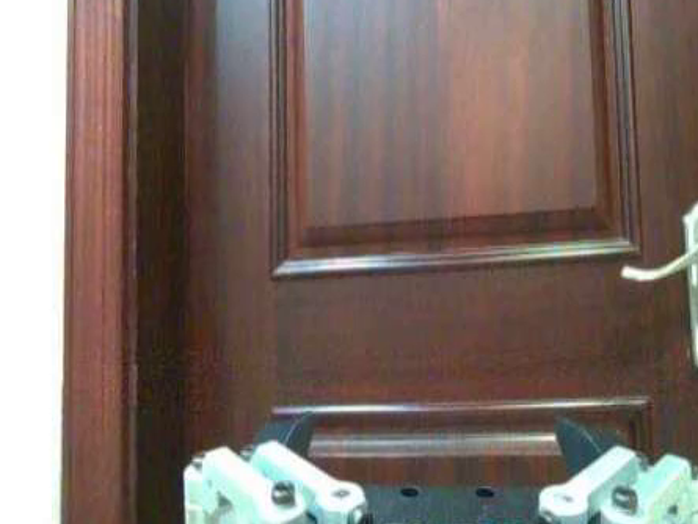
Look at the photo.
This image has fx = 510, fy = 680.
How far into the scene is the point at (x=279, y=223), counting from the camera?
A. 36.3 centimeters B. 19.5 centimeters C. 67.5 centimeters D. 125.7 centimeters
C.
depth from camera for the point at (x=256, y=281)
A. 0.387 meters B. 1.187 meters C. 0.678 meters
C.
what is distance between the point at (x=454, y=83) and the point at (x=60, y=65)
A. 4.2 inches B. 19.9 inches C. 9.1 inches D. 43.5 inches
B.
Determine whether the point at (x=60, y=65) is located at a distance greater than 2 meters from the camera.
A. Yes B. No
B.
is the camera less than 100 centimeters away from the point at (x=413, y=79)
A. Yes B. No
A.
